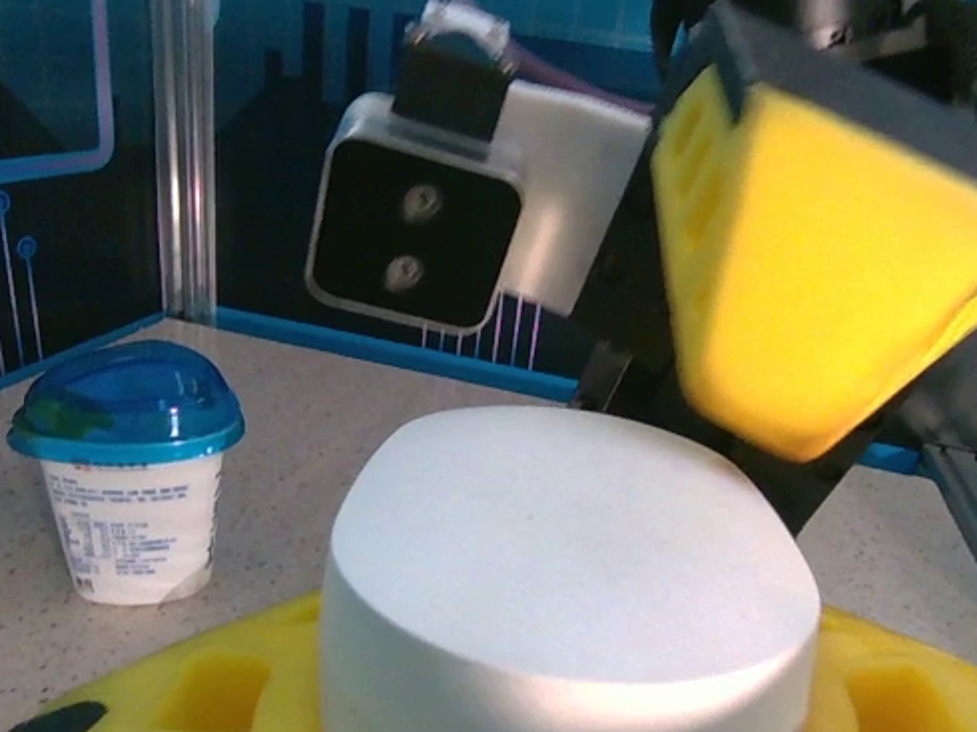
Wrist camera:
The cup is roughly 93 mm across.
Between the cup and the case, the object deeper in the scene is the cup.
